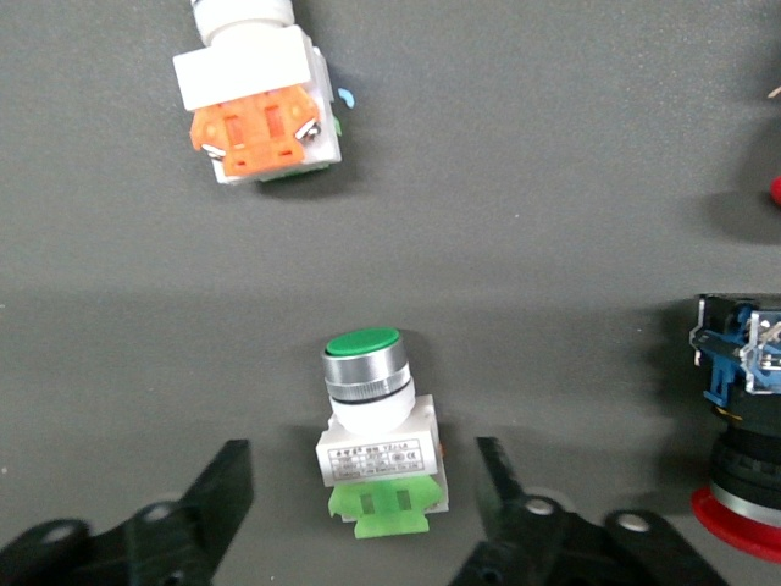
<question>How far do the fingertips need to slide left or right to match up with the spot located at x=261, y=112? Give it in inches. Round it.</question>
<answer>Left: 1 inch</answer>
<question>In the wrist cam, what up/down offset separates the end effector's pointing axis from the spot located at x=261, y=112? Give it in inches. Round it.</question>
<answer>Up: 5 inches</answer>
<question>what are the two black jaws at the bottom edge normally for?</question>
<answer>Gripping and picking up objects</answer>
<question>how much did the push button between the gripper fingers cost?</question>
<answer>Can't tell from the photo</answer>
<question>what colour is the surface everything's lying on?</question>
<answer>Grey</answer>
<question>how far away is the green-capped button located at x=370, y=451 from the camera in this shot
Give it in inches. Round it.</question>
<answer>6 inches</answer>
